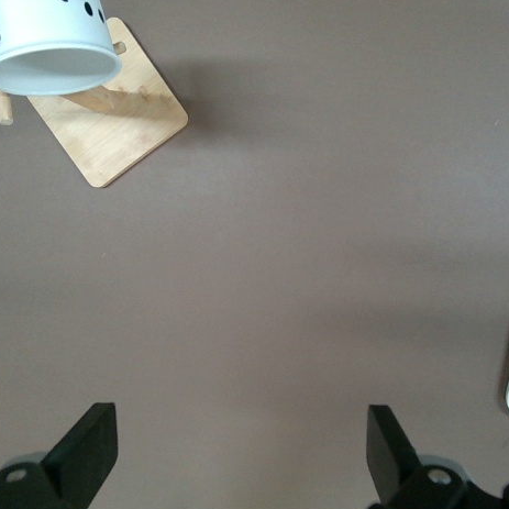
Question: how far forward must the claw go to be level with the cup
[m] Just the number.
Answer: 0.127

Question: Need to align with the cup: what's my horizontal and vertical correction? [m] Just the number. Count right and down as positive.
Answer: (-0.134, -0.194)

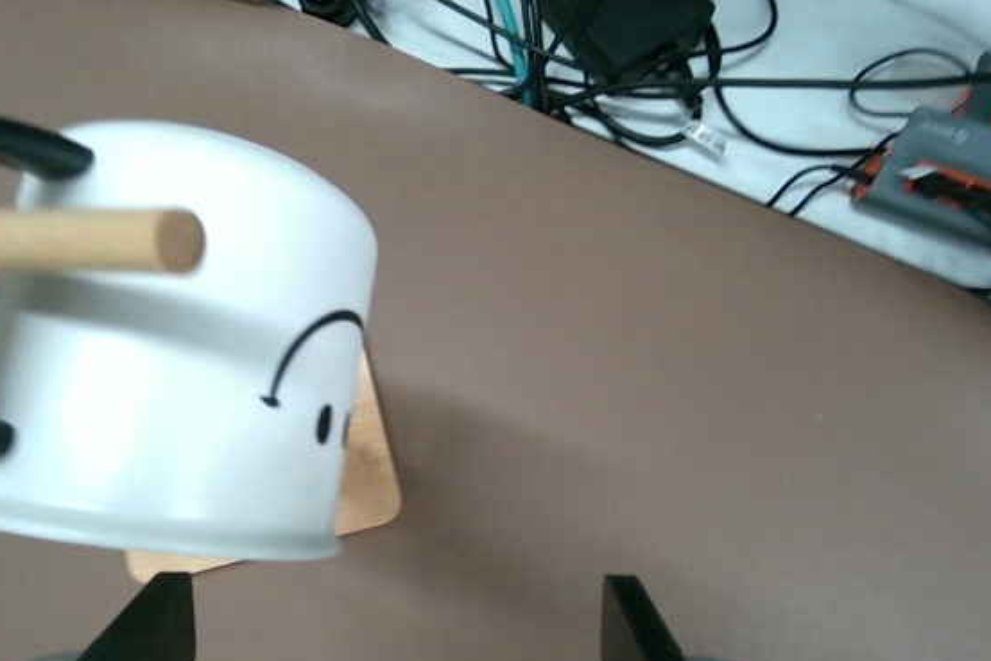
Question: Need to align with the cup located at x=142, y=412: what's my horizontal and vertical correction? [m] Just the number. Positive means right and down.
Answer: (-0.046, -0.053)

